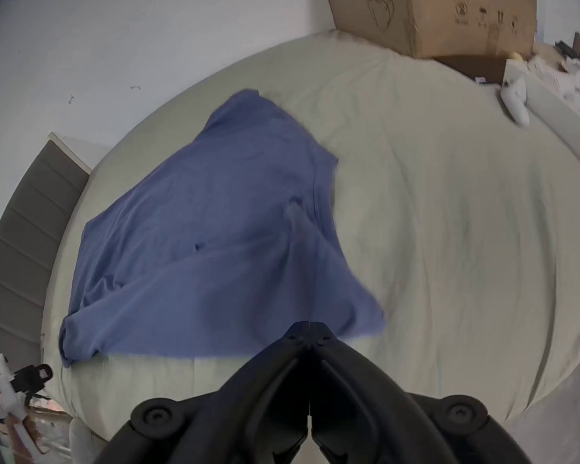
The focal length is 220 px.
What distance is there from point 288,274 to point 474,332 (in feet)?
0.555

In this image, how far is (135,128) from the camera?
2.714ft

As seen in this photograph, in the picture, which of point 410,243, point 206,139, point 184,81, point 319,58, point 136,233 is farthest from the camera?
point 184,81

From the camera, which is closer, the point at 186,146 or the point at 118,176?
the point at 186,146

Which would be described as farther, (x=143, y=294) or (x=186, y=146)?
(x=186, y=146)

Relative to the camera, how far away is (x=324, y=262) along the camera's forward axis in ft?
0.622

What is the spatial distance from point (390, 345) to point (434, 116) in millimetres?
296

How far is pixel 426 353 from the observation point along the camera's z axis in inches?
5.07

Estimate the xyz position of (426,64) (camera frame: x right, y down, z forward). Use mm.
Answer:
(290, -369, 322)

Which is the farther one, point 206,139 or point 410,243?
point 206,139

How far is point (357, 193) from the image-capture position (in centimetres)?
21.7

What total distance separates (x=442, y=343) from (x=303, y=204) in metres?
0.184

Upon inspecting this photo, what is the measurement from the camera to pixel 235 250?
0.231 metres

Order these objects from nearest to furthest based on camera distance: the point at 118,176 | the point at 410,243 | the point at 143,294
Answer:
the point at 410,243, the point at 143,294, the point at 118,176

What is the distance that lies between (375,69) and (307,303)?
0.456 meters

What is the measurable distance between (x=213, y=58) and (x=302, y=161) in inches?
34.27

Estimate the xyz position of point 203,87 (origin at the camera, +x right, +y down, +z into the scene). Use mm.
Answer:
(-329, -533, 665)

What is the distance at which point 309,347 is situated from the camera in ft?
0.270

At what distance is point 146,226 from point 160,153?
23.9 centimetres

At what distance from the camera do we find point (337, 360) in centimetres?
7.0

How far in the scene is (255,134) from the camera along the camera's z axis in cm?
33.5

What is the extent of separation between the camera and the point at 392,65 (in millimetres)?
346

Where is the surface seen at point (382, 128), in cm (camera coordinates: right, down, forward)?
(12.0, -13.7, 25.3)
